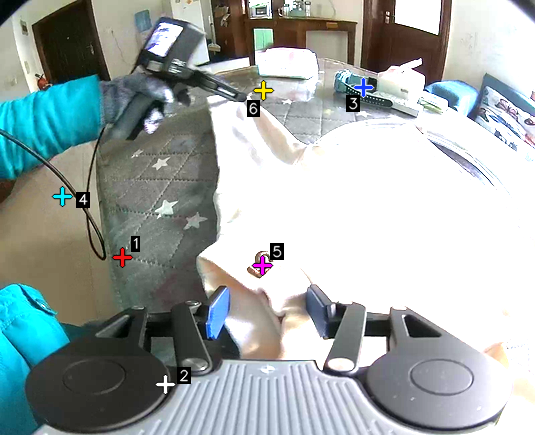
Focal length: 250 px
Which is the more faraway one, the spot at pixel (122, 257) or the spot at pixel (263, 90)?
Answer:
That would be the spot at pixel (263, 90).
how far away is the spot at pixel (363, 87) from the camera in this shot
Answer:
That's 42.9 cm.
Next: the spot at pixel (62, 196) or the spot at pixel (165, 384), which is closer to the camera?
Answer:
Closer: the spot at pixel (165, 384)
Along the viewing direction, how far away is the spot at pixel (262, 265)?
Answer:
I'd say 15.5 cm.
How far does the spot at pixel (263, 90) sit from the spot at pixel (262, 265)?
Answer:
Somewhere around 42.0 cm.
